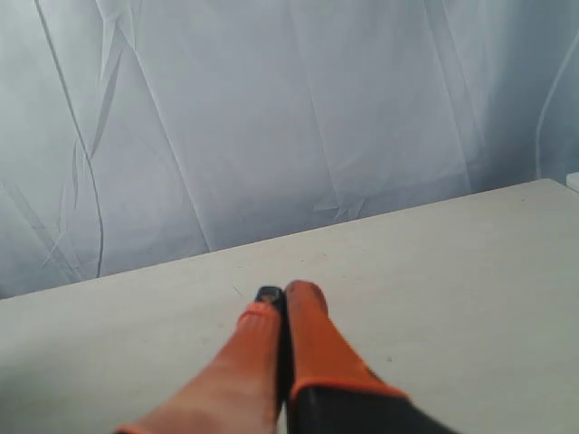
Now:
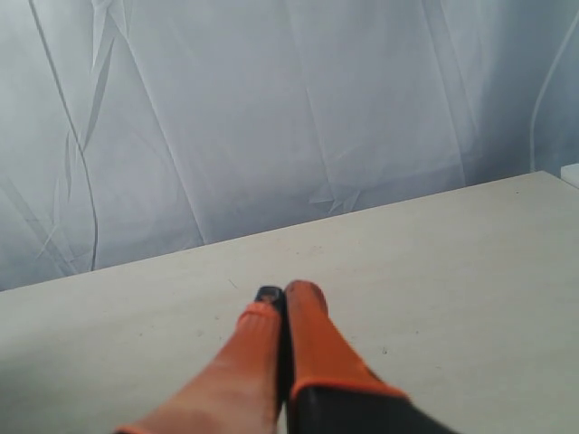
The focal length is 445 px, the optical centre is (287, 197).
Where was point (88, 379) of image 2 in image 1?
[92, 386]
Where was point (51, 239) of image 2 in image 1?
[57, 246]
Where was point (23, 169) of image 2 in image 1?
[30, 177]
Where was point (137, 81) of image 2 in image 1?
[143, 90]
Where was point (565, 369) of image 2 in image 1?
[571, 378]
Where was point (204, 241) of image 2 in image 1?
[209, 249]
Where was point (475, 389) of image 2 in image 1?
[480, 397]
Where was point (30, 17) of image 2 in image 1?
[39, 27]
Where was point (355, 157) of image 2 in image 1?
[359, 165]
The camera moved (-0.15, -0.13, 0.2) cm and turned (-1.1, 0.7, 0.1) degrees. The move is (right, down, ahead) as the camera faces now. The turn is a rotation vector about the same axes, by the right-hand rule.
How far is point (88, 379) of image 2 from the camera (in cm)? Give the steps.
In image 1: (92, 386)
Lens distortion: small
Corrected for the turn = (92, 386) rotated by (1.1, -0.7, -0.1) degrees = (87, 377)
Shift in y = 377 - 379 = -2 px, too small to triangulate
Estimated depth ≈ 47.0 cm
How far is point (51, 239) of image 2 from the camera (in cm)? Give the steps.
In image 1: (57, 246)
Lens distortion: small
Corrected for the turn = (57, 246) rotated by (1.1, -0.7, -0.1) degrees = (51, 238)
Shift in y = 238 - 239 = -1 px, too small to triangulate
Estimated depth ≈ 77.4 cm
